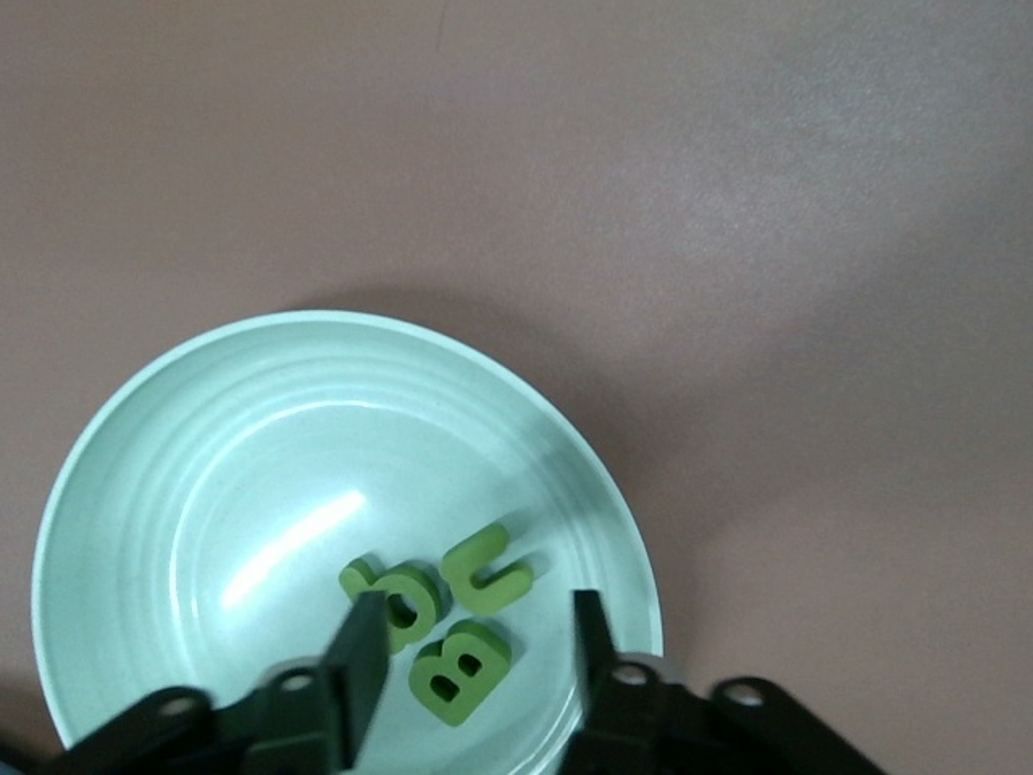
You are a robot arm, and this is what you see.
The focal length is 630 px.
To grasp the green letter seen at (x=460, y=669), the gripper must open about 2.4 cm.
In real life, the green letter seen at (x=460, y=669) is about 3.3 cm long.
